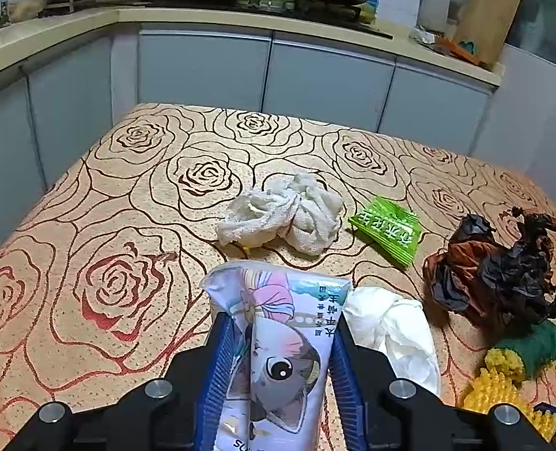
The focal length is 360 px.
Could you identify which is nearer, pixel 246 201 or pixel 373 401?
pixel 373 401

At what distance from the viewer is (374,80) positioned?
95.6 centimetres

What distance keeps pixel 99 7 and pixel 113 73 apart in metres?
0.28

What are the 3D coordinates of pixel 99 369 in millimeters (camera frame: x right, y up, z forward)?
(-96, -77, 162)

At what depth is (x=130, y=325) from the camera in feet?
0.62

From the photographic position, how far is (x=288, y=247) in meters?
0.27

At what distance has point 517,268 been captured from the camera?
19.4cm

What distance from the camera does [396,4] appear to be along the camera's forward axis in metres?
1.27

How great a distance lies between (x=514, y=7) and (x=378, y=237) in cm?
112.6

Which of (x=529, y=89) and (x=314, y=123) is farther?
(x=529, y=89)

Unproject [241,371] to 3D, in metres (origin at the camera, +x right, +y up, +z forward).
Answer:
(-0.012, -0.048, 0.108)

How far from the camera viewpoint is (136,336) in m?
0.18

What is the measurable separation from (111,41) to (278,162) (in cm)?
77.7

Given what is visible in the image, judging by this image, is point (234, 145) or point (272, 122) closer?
point (234, 145)

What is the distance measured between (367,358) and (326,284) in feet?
0.09

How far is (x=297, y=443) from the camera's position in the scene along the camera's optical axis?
0.10 meters

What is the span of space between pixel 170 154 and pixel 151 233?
0.427ft

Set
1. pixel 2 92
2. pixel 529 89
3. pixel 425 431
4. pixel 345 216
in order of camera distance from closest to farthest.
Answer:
1. pixel 425 431
2. pixel 345 216
3. pixel 2 92
4. pixel 529 89

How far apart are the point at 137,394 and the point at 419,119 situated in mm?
1147

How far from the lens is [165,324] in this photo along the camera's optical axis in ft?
0.64

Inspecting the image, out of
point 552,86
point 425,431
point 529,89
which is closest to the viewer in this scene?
point 425,431

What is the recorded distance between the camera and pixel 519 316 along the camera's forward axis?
0.19 meters

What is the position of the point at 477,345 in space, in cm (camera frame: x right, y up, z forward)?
(14.2, -8.4, 21.3)
